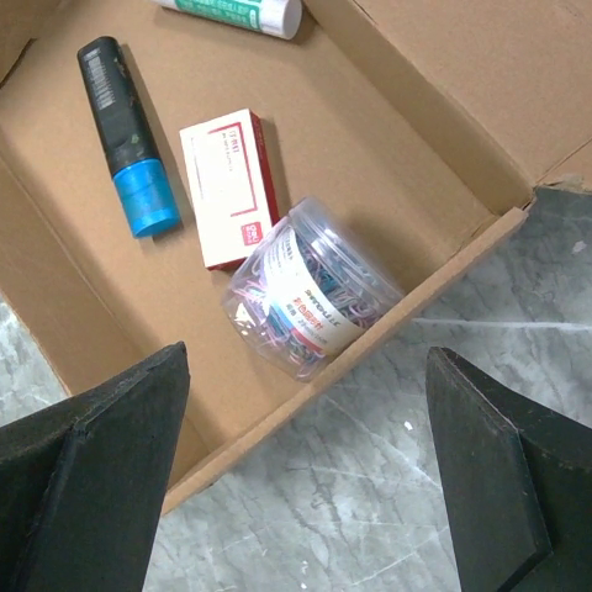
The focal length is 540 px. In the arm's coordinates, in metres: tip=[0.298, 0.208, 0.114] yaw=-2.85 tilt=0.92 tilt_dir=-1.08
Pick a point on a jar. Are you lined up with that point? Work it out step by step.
Jar: pixel (313, 290)
Spot straight below the gripper: (343, 348)
Error right in the picture: about -0.012 m
Error up in the picture: about 0.021 m
Picture right, in the arm's axes = (cos(yaw), sin(yaw)) = (cos(-2.85), sin(-2.85)) = (-0.958, -0.287)
Picture up, in the arm's axes = (-sin(yaw), cos(yaw)) = (0.287, -0.958)
Move = error right * picture right + error up * picture up = -0.012 * (-0.958, -0.287) + 0.021 * (0.287, -0.958) = (0.018, -0.017) m
New position = tip + move = (0.298, 0.208) + (0.018, -0.017) = (0.316, 0.191) m
Length of the move = sqrt(0.018^2 + (-0.017)^2) = 0.025 m
Lined up (within 0.02 m)? 0.025 >= 0.02, so no
